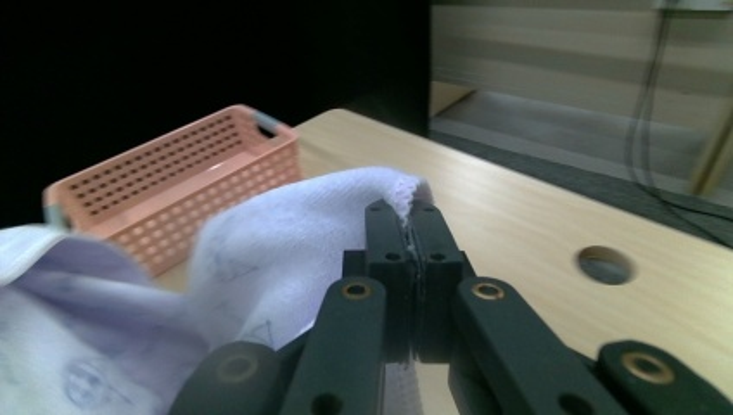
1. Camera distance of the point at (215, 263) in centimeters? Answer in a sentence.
Its depth is about 18.2 cm.
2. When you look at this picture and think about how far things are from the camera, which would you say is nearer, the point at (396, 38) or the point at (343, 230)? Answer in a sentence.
The nearer one is the point at (343, 230).
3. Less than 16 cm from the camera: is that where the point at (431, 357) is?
yes
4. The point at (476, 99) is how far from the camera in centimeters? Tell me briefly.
Roughly 207.0 cm from the viewpoint.
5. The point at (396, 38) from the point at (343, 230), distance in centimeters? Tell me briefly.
Somewhere around 126.8 cm.
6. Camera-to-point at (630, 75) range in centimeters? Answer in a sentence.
It's 116.4 cm away.
